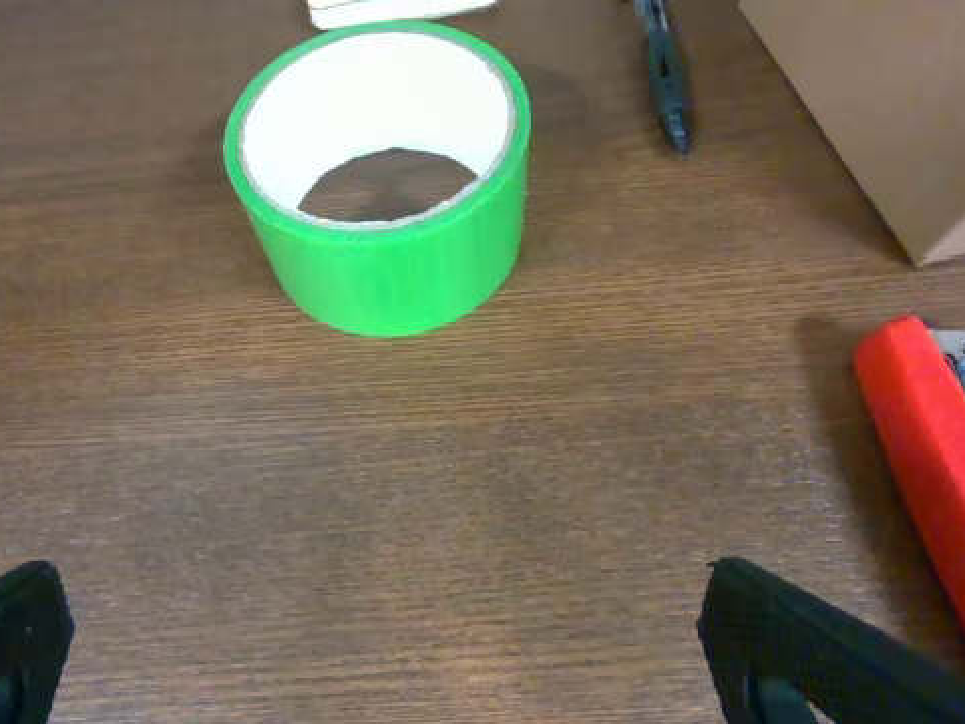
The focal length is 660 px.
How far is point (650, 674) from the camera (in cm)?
15.9
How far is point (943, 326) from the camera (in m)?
0.191
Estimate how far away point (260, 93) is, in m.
0.196
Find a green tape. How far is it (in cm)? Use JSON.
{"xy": [380, 87], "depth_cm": 22.3}
